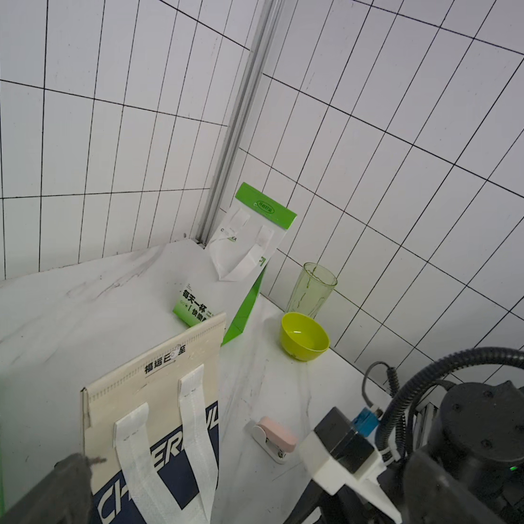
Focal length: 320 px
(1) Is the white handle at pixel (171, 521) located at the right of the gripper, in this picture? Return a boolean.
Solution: false
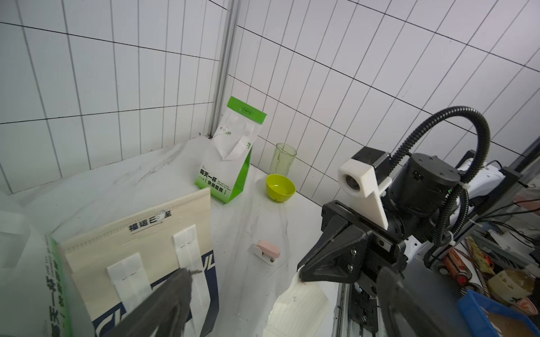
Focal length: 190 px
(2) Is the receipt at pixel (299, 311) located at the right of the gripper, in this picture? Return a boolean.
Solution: true
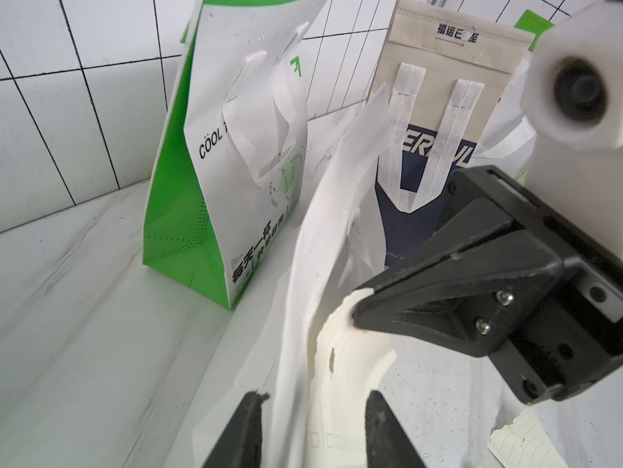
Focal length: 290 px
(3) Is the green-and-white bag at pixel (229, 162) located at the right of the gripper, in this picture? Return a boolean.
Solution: false
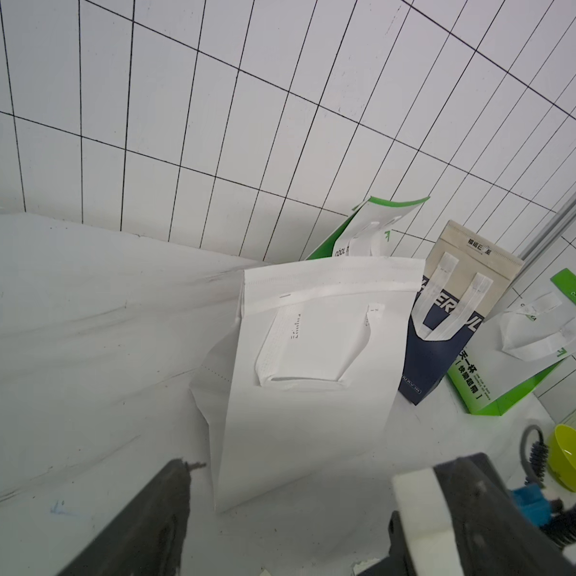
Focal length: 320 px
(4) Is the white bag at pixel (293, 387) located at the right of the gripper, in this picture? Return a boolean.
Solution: false
